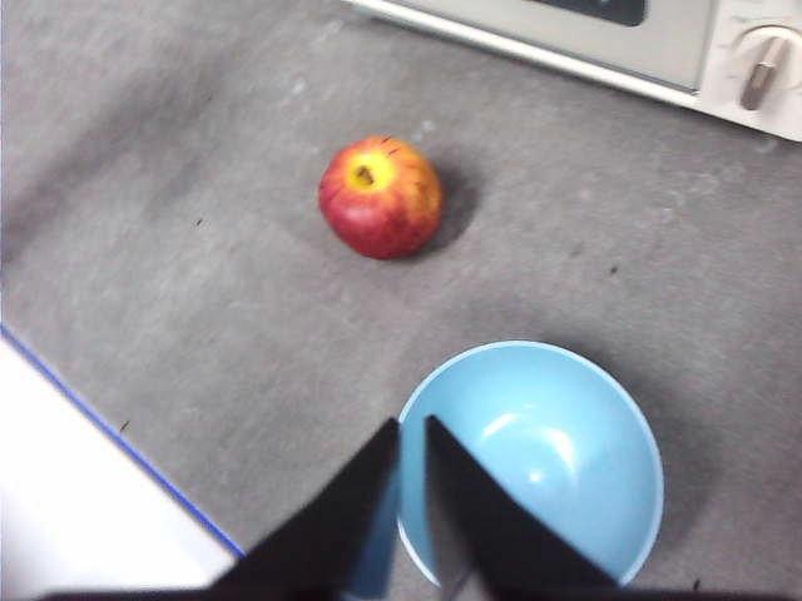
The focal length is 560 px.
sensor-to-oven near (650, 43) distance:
313 mm
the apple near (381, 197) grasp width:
76 mm
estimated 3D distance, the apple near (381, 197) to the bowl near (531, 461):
167 mm
